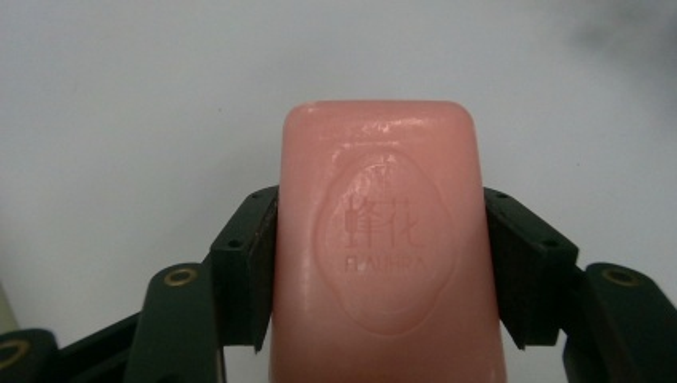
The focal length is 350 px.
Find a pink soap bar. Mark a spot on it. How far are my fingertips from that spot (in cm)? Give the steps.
Where the fingertips would meet: at (368, 214), depth ≈ 11.4 cm
Pink soap bar: at (387, 311), depth ≈ 7.3 cm
Ahead = object depth - fingertip depth = 7.3 - 11.4 = -4.1 cm
Right of the fingertips ≈ 0.1 cm
Down from the fingertips ≈ 1.8 cm
Straight-line distance = sqrt(ahead^2 + right^2 + down^2) = sqrt((-4.1)^2 + 0.1^2 + 1.8^2) = 4.5 cm
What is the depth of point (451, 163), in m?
0.082
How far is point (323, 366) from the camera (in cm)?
7.1
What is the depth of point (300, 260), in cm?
7.7
